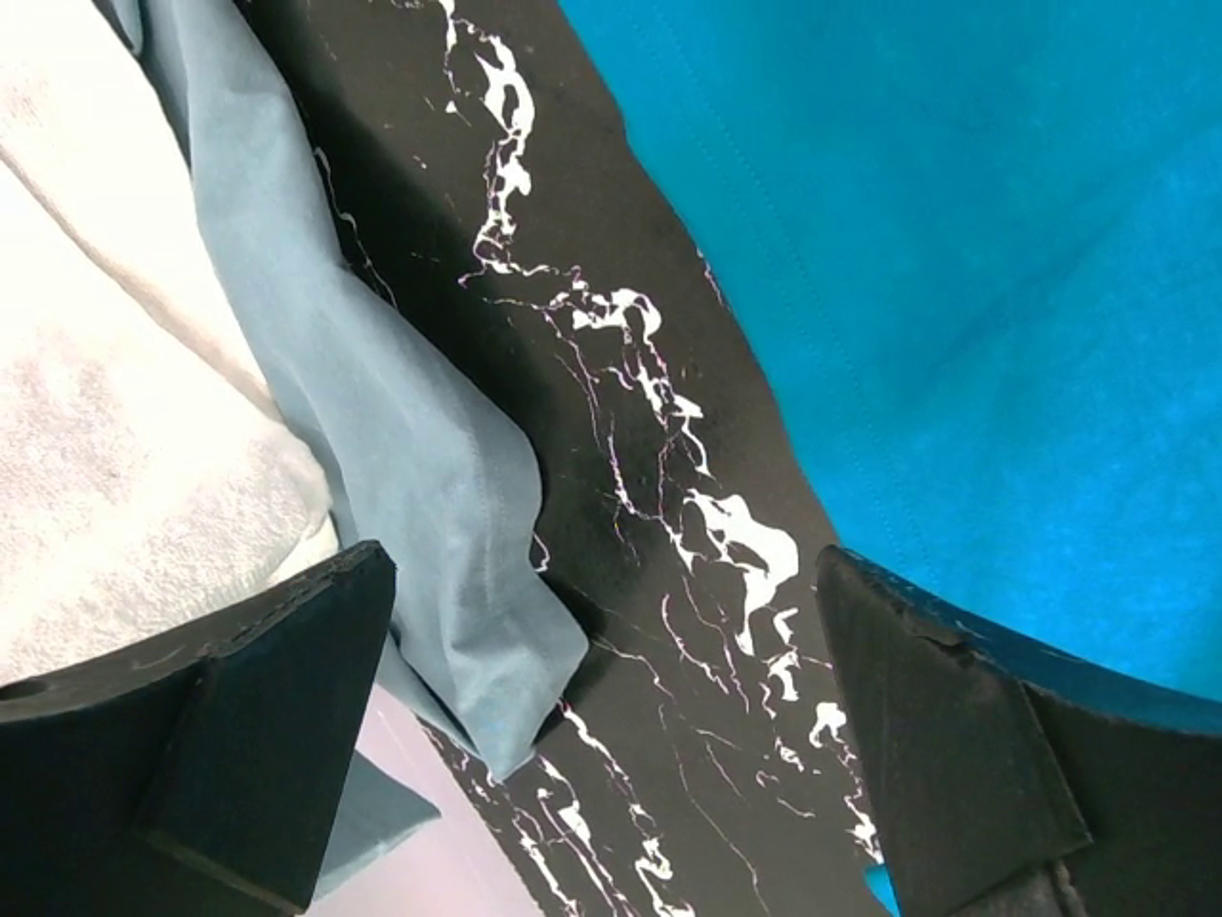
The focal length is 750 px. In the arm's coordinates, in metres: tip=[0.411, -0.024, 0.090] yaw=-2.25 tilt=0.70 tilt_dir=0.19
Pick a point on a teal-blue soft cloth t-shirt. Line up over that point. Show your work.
Teal-blue soft cloth t-shirt: at (951, 201)
Where the gripper would land: (759, 435)
Offset right in the image ≈ 0.040 m
Offset up in the image ≈ 0.065 m
Image right, in the arm's axes = (cos(yaw), sin(yaw)) = (cos(-2.25), sin(-2.25)) = (-0.628, -0.778)
Image up, in the arm's axes = (-sin(yaw), cos(yaw)) = (0.778, -0.628)
Move = offset right * image right + offset up * image up = 0.040 * (-0.628, -0.778) + 0.065 * (0.778, -0.628) = (0.025, -0.072) m
Goal = tip + move = (0.411, -0.024) + (0.025, -0.072) = (0.436, -0.096) m
Distance to move = sqrt(0.025^2 + (-0.072)^2) = 0.076 m
Already lined up (within 0.02 m)? 0.076 >= 0.02, so no
